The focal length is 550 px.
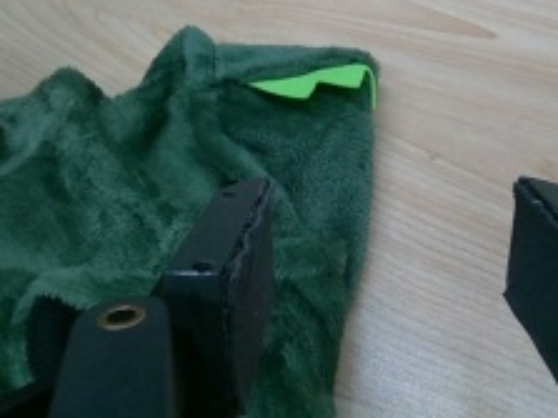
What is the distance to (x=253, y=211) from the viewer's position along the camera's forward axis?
91mm

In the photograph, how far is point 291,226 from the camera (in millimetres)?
159

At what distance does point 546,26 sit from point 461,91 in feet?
0.158

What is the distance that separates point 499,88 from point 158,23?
0.150m

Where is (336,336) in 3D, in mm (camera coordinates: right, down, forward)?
(15, 33, 140)

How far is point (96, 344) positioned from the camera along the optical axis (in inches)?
2.60

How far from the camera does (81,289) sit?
0.145m

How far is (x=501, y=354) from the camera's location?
146mm

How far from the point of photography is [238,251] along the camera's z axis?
8.0 centimetres

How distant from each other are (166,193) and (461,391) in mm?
107

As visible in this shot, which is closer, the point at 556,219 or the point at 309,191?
the point at 556,219

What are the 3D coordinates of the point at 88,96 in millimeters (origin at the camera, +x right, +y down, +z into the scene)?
(-67, -41, 203)

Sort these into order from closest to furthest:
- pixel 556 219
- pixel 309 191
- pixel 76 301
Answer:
pixel 556 219 < pixel 76 301 < pixel 309 191

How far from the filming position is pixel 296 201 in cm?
16.5

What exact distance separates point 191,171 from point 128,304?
117 mm

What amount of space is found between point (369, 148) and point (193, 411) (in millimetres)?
115

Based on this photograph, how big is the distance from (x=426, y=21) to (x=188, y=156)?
111 mm

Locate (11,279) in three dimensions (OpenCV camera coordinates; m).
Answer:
(-0.078, 0.021, 0.173)

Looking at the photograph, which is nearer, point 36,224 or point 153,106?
point 36,224

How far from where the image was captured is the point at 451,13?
21.3cm

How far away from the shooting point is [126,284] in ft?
0.474

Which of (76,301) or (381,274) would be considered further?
(381,274)

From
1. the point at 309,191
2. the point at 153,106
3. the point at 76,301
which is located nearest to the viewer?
the point at 76,301
